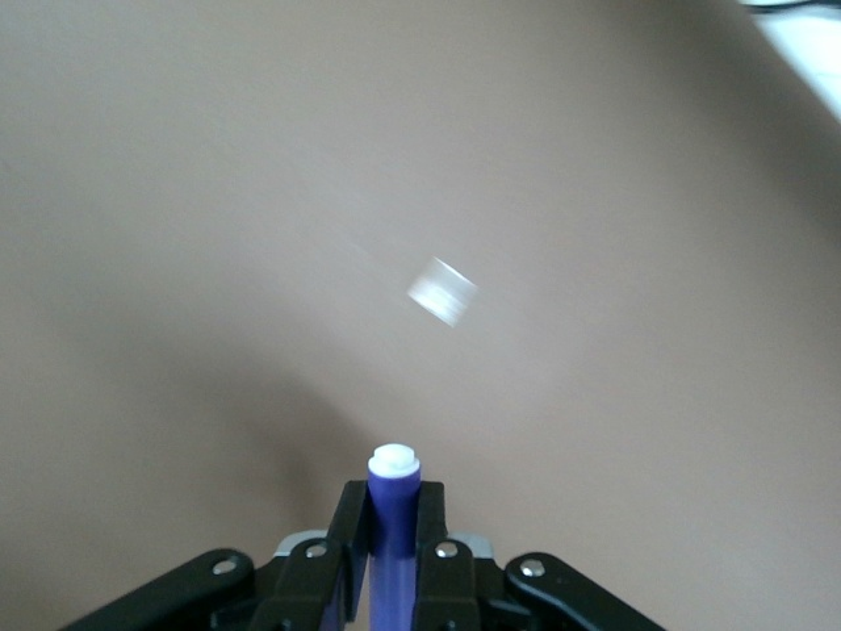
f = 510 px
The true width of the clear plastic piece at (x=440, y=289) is 3.4 centimetres.
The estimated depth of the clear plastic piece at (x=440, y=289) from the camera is 30.9 centimetres.
